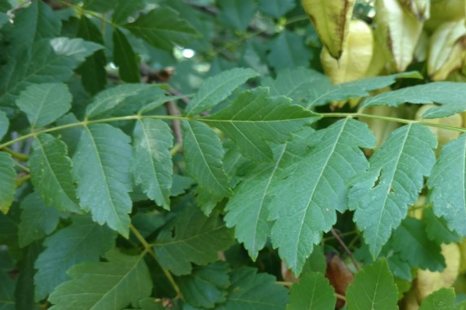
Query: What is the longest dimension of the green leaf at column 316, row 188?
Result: 60 mm
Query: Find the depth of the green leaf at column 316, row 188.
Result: 329 mm
